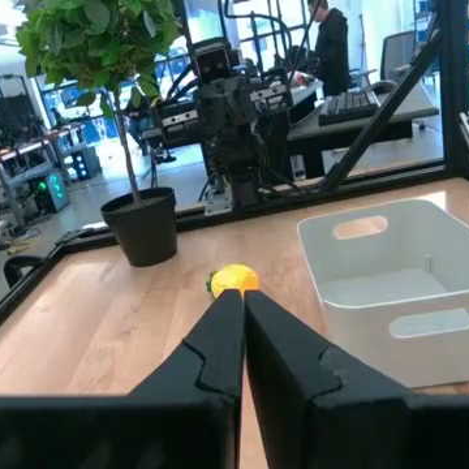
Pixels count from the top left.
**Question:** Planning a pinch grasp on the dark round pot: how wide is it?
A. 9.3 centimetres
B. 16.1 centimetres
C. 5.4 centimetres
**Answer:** A.

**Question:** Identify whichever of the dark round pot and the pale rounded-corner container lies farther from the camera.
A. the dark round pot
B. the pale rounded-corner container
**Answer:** A.

